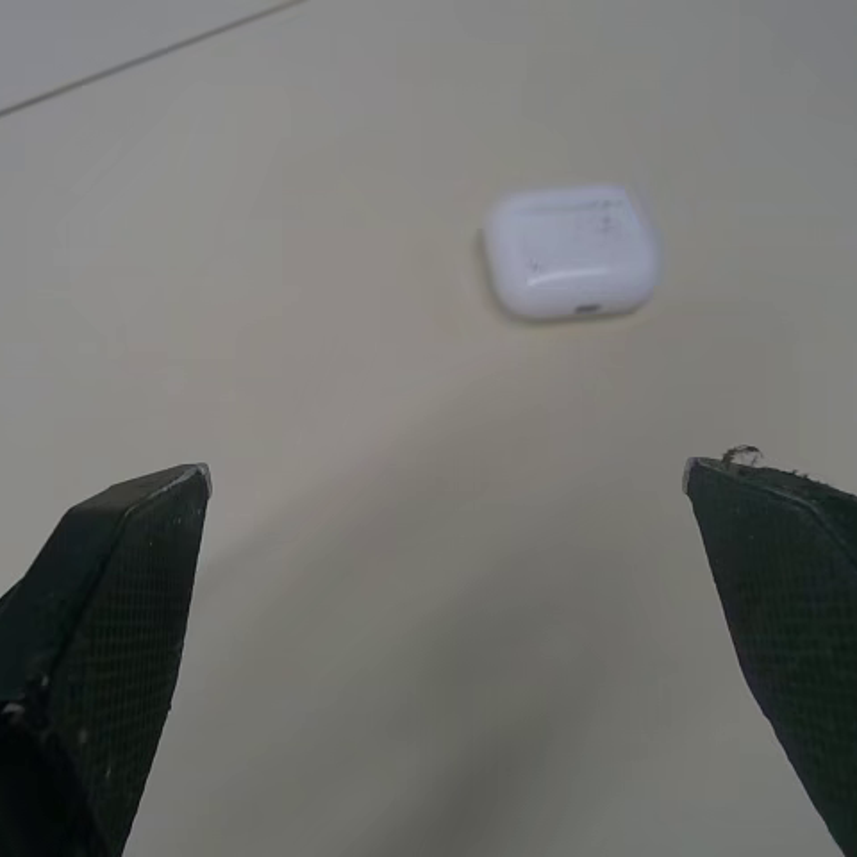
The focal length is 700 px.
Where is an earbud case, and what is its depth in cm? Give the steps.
Position in the image: (572, 252)
Endpoints: (487, 262), (655, 243)
Size in pixels = √((655 - 487)² + (262 - 243)²) = 169 px
Physical size ≈ 4.8 cm
Depth = focal length × physical size / size in pixels = 700 × 4.8 / 169 = 19.9 cm
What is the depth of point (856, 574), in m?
0.065
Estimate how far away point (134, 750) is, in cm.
7.1
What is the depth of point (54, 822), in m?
0.061
